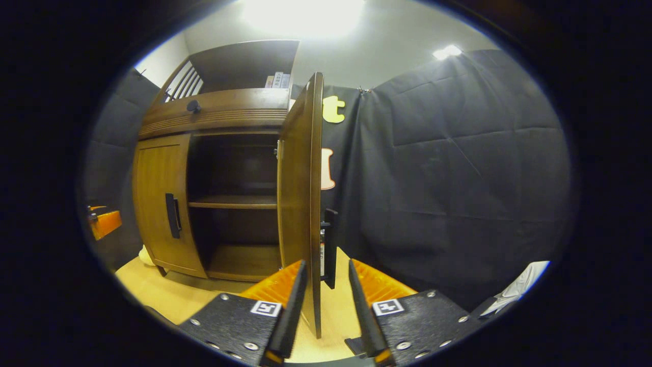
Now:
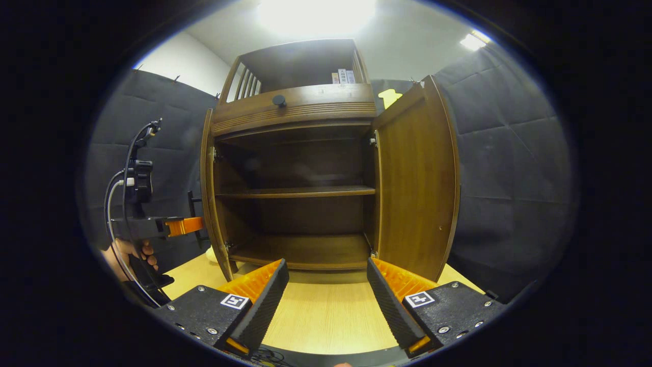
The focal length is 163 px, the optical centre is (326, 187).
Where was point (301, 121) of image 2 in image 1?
[211, 128]
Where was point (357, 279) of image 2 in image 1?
hidden
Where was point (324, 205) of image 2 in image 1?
[239, 209]
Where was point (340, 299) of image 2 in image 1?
hidden
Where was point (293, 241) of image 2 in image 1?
[213, 246]
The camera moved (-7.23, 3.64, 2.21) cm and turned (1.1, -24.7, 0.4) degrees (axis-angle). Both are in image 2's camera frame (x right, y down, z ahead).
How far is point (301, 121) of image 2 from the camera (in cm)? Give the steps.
In image 1: (211, 128)
Lens distortion: too large to triangulate
Estimated depth ≈ 41.9 cm
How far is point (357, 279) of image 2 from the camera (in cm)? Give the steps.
In image 1: hidden, so can't triangulate
Estimated depth ≈ 49.6 cm
